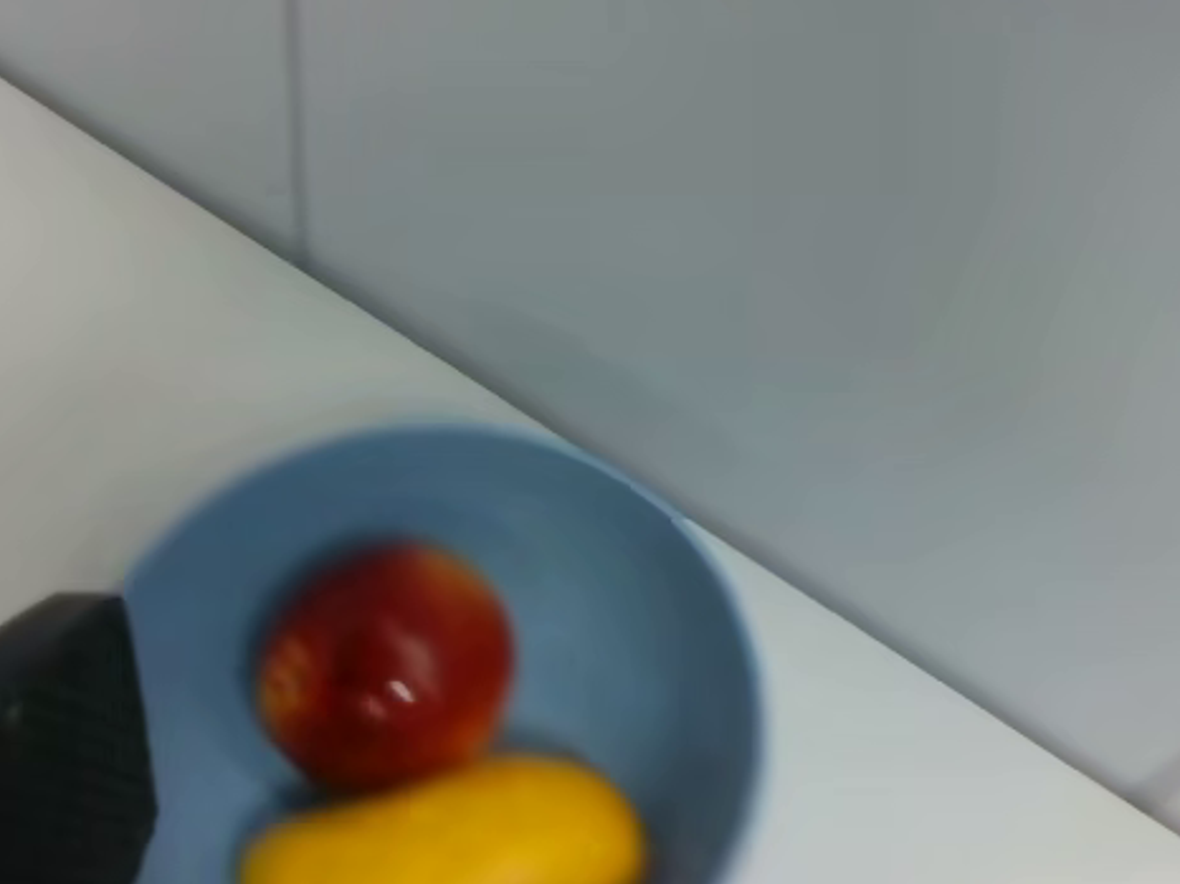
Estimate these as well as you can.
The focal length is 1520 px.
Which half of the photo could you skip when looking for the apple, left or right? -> right
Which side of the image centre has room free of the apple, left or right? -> right
